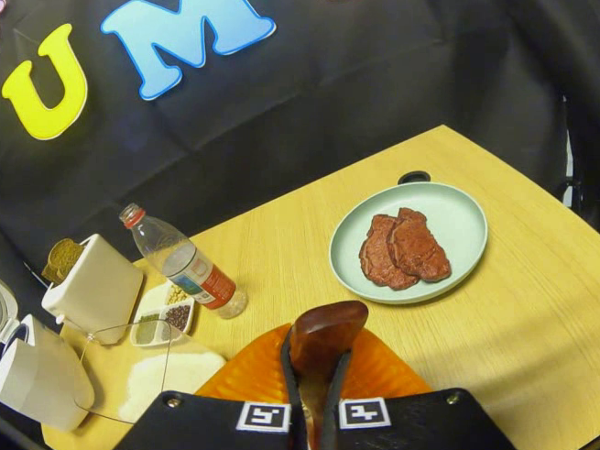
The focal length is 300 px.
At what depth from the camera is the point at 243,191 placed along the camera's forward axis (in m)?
0.69

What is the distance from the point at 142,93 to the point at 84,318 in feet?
1.81

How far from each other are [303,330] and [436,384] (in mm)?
195

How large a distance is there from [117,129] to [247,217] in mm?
410

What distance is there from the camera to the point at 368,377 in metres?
0.09

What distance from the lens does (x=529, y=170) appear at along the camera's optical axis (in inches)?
23.34

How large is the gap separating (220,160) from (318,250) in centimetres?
36.4

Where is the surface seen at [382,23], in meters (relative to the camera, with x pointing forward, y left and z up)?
(0.454, -0.169, 0.468)

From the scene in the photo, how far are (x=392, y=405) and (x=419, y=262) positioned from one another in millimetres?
238

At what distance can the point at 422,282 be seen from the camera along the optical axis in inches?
11.12

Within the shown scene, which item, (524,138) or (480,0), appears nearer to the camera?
(480,0)

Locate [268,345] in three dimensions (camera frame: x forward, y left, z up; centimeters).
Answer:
(11.8, 1.4, -5.9)

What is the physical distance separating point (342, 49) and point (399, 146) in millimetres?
260

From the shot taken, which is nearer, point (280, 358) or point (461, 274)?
point (280, 358)

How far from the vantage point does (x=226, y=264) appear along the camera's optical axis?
1.671 feet

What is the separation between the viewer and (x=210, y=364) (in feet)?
0.98

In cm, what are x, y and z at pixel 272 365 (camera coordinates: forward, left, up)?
(10.3, 1.1, -6.3)

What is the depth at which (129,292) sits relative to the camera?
0.53 meters

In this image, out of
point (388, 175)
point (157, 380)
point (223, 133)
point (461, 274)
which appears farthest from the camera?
point (223, 133)

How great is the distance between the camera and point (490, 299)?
0.23 metres

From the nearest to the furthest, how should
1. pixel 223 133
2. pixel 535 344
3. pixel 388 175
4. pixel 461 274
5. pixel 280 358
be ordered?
pixel 280 358
pixel 535 344
pixel 461 274
pixel 388 175
pixel 223 133

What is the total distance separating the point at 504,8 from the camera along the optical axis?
371 mm
